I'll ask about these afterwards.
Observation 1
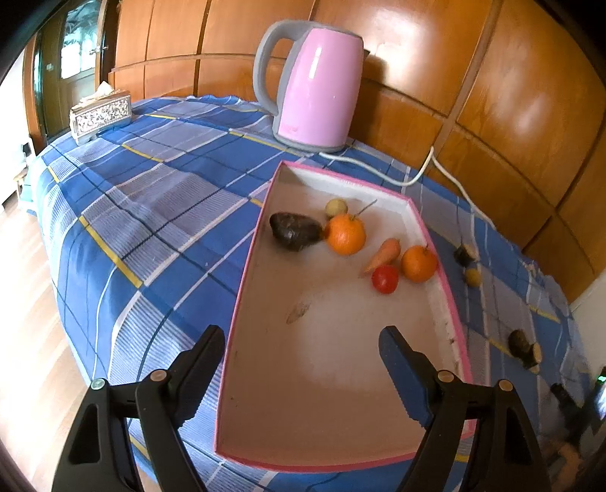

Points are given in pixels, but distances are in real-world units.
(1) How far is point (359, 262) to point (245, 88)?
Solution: 65.2cm
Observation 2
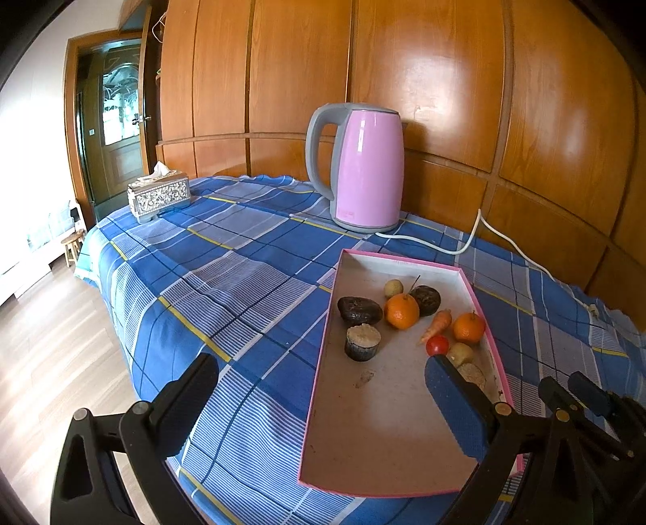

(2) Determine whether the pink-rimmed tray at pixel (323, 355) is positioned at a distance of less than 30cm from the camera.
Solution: Yes
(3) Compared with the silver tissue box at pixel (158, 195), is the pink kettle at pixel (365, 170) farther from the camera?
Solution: No
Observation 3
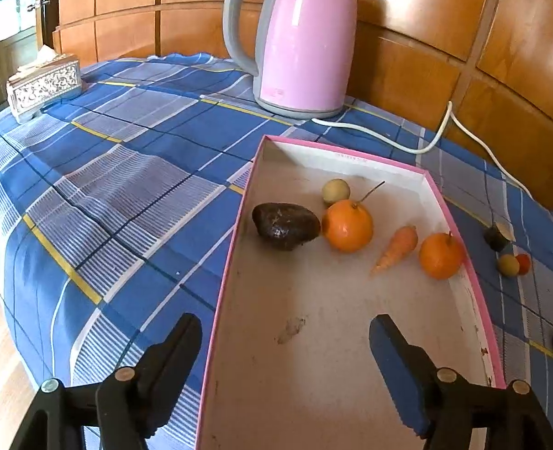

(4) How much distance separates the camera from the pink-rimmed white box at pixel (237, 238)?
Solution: 19.1cm
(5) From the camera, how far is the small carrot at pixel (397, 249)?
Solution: 21.4cm
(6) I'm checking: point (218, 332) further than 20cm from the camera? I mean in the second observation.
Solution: Yes
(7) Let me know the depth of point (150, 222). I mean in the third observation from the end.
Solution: 20.6cm
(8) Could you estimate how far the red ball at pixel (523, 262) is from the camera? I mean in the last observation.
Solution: 23.5cm
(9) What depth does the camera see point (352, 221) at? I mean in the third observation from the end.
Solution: 21.6cm
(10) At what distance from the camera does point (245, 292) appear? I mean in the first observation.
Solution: 17.4cm
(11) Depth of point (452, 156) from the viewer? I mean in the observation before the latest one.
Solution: 46.6cm
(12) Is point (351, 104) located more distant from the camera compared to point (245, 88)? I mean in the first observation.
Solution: No
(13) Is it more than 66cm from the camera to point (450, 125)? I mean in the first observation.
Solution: No
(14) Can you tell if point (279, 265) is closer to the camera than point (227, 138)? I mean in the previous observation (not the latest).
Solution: Yes
